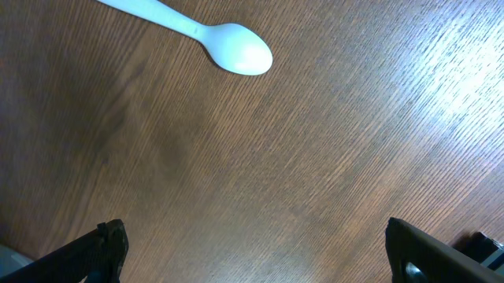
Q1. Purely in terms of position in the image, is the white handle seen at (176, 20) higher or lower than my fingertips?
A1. In the image, the white handle seen at (176, 20) appears higher than the fingertips.

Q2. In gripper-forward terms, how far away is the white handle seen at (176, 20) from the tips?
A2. 14.3 centimetres or so.

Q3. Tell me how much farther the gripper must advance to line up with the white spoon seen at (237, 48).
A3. About 12.9 centimetres along the axis.

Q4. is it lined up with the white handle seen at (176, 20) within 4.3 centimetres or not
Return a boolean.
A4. False

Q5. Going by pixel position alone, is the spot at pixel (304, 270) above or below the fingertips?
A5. In the image, the spot at pixel (304, 270) is below the fingertips.

